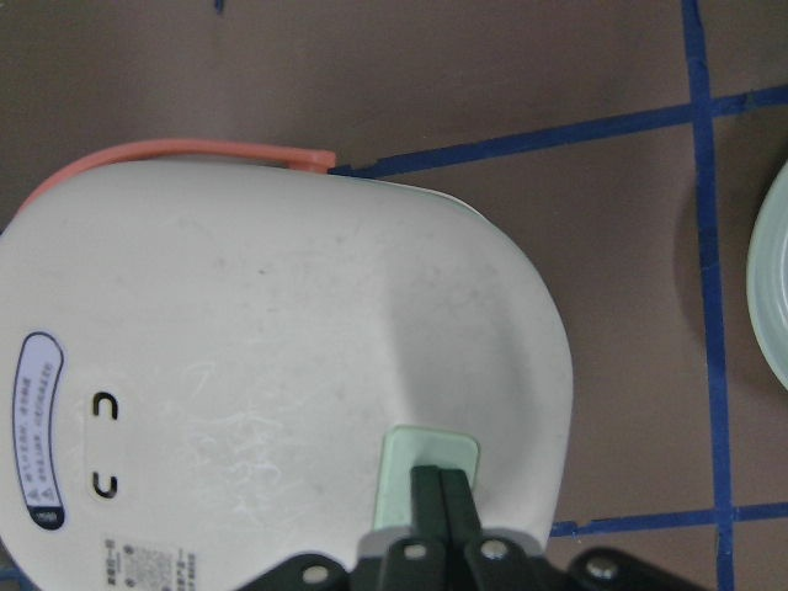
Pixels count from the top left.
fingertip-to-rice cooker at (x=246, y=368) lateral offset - left 5.3 cm
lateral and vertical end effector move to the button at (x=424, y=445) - left 0.5 cm, then up 1.8 cm
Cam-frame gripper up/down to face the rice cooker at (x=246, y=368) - up
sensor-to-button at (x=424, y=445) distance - 15.6 cm
